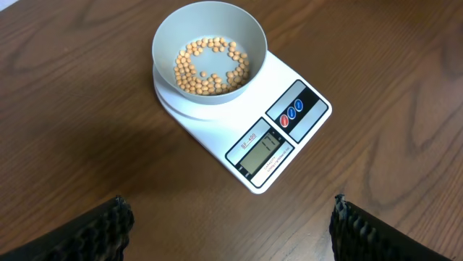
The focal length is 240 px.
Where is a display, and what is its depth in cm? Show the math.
Position in the image: (268, 145)
Edge pixels: (246, 168), (274, 137)
Size in the image = sqrt((274 - 246)^2 + (168 - 137)^2) = 42 px
Physical size: about 5.1 cm
Distance = focal length * physical size / size in the image = 240 * 5.1 / 42 = 29.1 cm
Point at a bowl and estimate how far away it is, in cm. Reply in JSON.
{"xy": [210, 19], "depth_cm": 27.8}
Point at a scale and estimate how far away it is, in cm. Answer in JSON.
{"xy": [255, 130], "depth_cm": 28.2}
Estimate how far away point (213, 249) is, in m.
0.258
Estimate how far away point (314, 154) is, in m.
0.296
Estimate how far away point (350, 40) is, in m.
0.355
